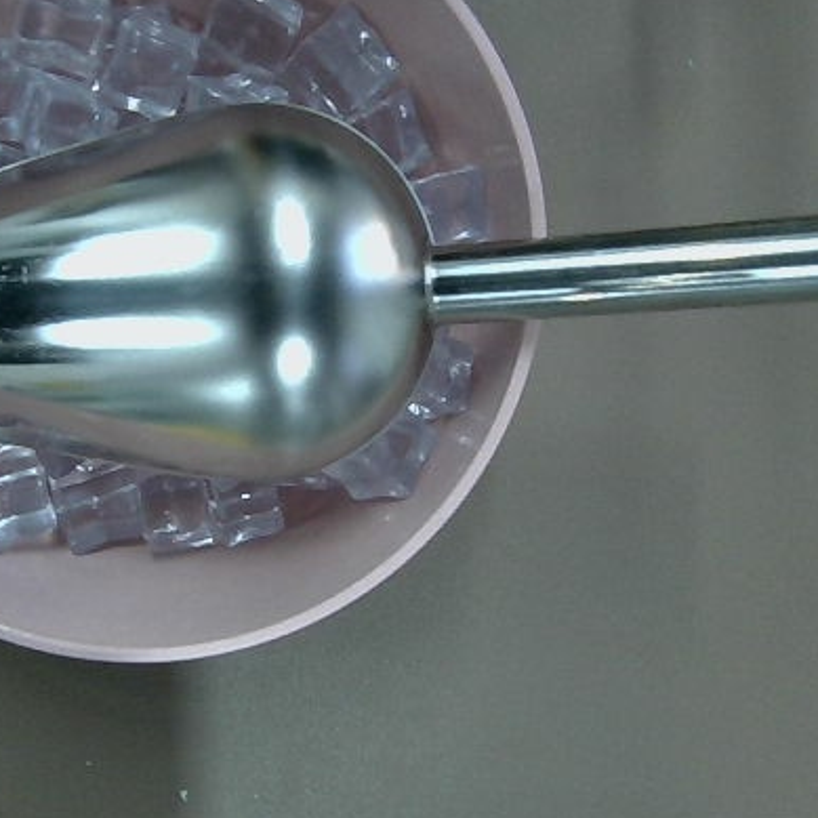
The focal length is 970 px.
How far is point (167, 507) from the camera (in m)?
0.286
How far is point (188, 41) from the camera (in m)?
0.273
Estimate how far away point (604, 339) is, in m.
0.335
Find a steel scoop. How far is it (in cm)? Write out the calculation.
Position in the image: (209, 291)
Edge pixels: (336, 458), (381, 153)
Size in the image = √((381 - 336)² + (458 - 153)²) = 308 px
Real size ≈ 7.5 cm
Distance from the camera = focal length · real size / size in the image = 970 · 7.5 / 308 = 23.6 cm
